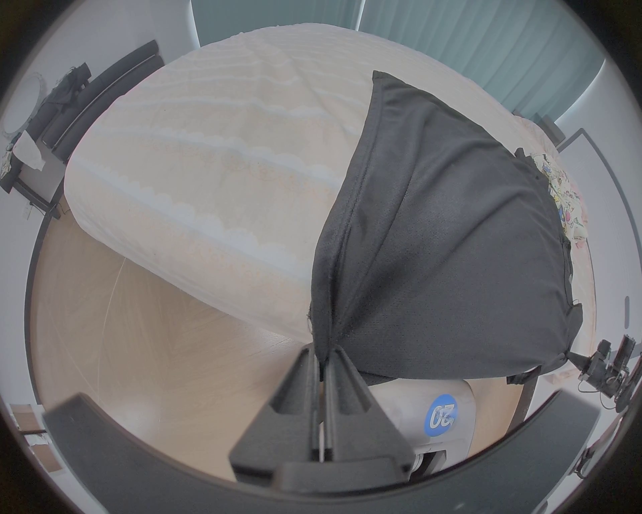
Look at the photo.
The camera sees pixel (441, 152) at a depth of 15.2 cm.
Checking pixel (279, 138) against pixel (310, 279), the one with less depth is pixel (310, 279).
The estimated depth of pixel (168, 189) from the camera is 11.5 cm.
